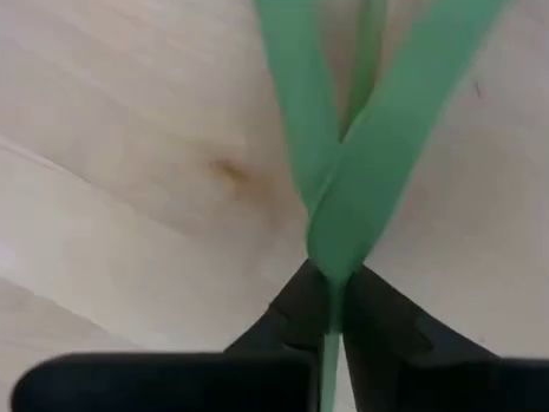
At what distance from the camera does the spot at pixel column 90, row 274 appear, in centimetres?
12.8
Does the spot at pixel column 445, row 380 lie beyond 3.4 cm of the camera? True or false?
true
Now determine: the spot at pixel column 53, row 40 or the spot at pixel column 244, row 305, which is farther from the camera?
spot at pixel column 244, row 305
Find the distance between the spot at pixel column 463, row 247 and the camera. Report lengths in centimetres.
11.0
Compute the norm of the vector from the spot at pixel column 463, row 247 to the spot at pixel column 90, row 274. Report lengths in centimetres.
11.8
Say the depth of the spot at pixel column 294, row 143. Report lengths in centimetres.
10.5
